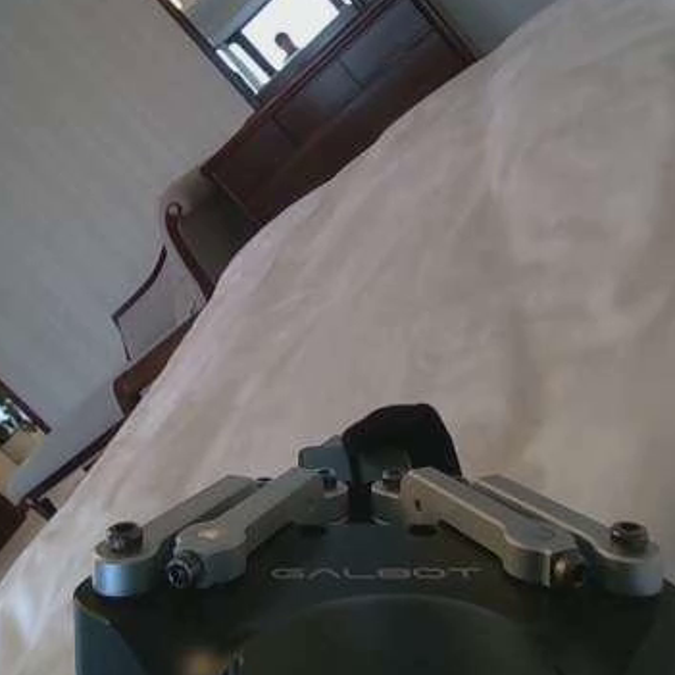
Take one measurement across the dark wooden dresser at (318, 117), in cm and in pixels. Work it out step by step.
True size ≈ 112.9 cm
Opposite edges: (228, 193), (441, 16)
Size in pixels = √((441 - 228)² + (193 - 16)²) = 277 px
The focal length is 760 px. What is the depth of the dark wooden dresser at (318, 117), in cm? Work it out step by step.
Depth = focal length · true size / size in pixels = 760 · 112.9 / 277 = 309.8 cm
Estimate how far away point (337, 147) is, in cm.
309.7
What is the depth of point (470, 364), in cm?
41.1
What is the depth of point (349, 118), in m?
3.043
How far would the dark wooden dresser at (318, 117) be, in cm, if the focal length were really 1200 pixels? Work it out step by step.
Depth = focal length · true size / size in pixels = 1200 · 112.9 / 277 = 489.1 cm
